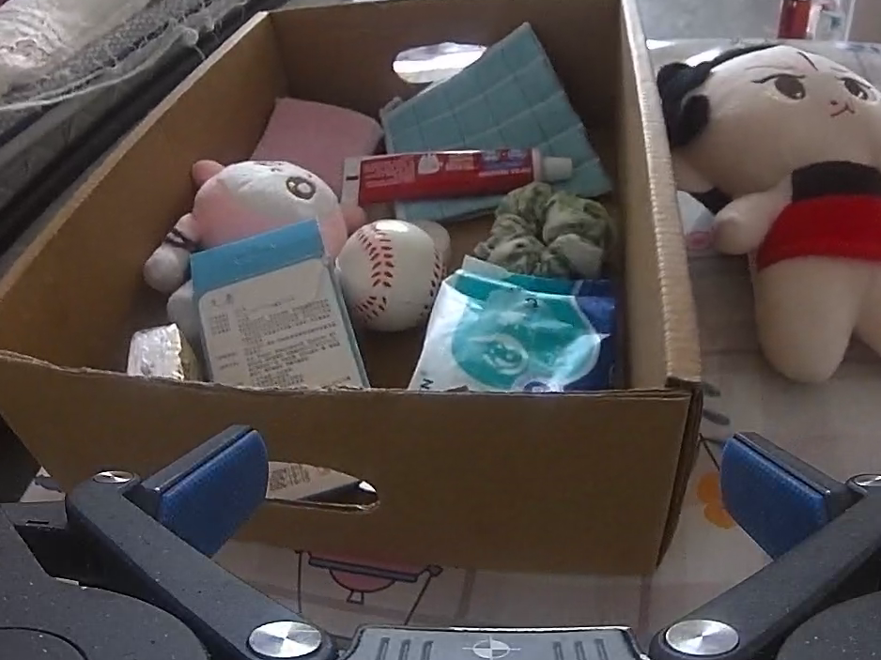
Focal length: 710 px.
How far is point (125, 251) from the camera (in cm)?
33.0
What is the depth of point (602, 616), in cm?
24.1
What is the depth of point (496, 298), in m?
0.311
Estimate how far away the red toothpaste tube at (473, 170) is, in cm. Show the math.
Actual span ≈ 14.8 cm
Edges: (343, 182), (572, 162)
Span in pixels = sqrt((572 - 343)^2 + (182 - 162)^2) = 230 px
Distance = focal length * actual span / span in pixels = 710 * 14.8 / 230 = 45.7 cm
